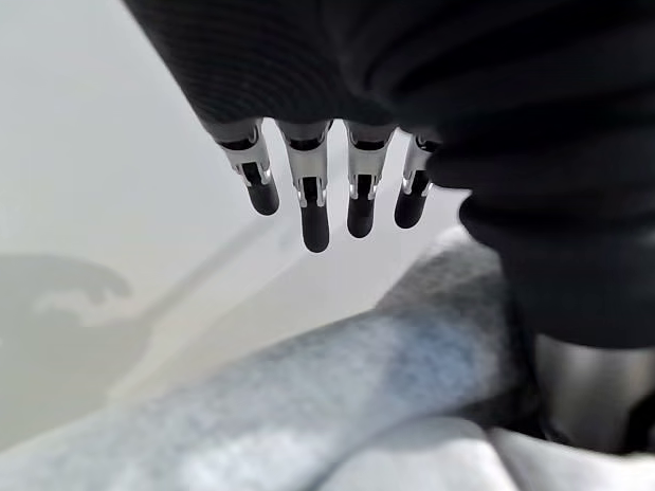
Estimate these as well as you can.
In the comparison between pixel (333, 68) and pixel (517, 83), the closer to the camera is pixel (517, 83).
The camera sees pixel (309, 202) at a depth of 0.180 m.
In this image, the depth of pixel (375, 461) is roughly 0.074 m.
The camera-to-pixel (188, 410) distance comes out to 0.086 m.
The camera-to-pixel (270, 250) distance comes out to 0.401 m.
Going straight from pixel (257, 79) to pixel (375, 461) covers 0.091 m.
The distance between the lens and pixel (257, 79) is 0.077 m.
